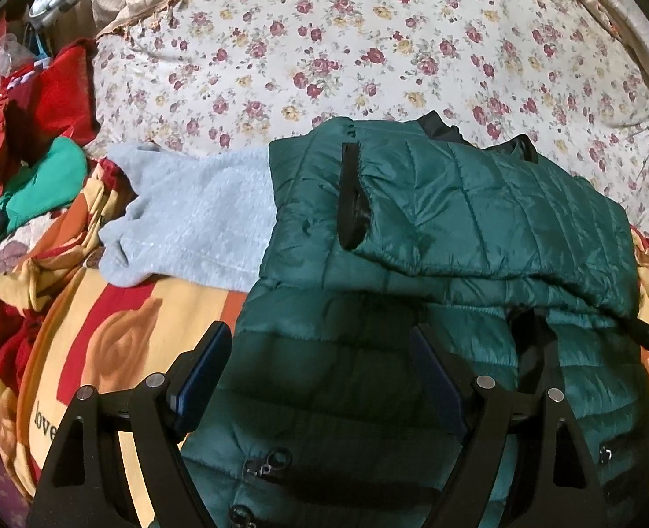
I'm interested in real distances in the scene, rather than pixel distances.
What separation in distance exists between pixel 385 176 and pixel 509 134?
265 mm

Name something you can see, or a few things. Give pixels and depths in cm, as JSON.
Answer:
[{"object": "dark green quilted puffer jacket", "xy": [455, 244], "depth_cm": 17.7}, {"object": "floral bedsheet", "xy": [367, 59], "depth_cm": 29.0}, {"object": "grey fleece garment", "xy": [191, 218], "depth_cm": 25.2}]

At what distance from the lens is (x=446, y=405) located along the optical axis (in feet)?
0.23

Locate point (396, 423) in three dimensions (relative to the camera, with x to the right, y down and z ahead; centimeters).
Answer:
(4.2, 9.2, 13.4)

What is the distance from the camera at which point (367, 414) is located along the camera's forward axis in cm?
13.8

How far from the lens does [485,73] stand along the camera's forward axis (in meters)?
0.27

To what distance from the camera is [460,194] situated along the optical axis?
0.20 metres

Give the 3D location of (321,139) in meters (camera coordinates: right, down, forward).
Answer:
(-0.003, -0.128, 0.261)

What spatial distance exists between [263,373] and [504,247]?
184 millimetres

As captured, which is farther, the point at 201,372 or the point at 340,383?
the point at 340,383

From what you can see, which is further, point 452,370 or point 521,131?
point 521,131

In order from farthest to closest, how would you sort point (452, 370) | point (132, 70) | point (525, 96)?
1. point (132, 70)
2. point (525, 96)
3. point (452, 370)

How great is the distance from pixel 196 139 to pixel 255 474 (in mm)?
429

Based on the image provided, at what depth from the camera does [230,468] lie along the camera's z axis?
11.3cm

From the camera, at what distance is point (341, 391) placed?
5.83 inches

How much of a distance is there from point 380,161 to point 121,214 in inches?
15.00

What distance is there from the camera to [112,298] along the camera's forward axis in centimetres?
23.1

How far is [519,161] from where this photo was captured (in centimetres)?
21.6
